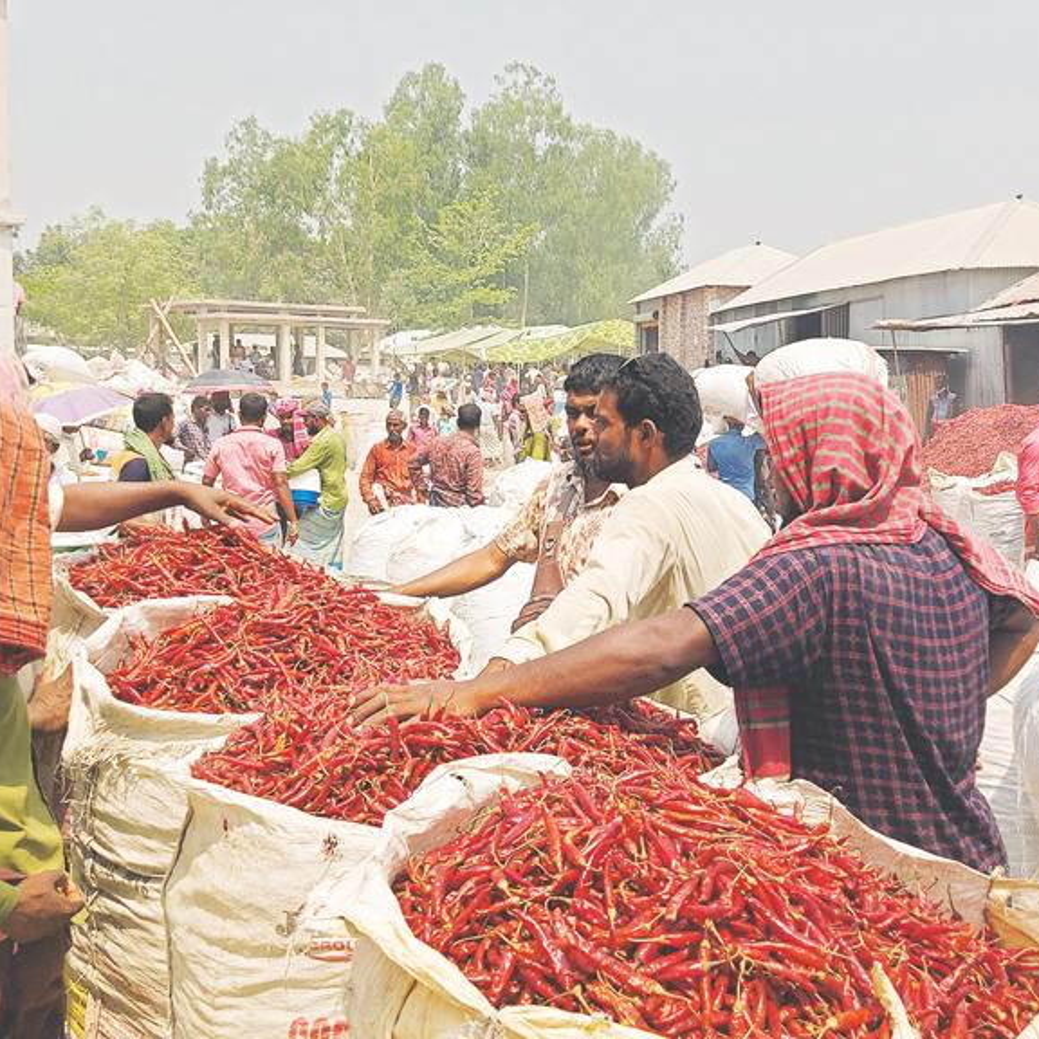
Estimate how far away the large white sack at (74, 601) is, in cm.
415.6
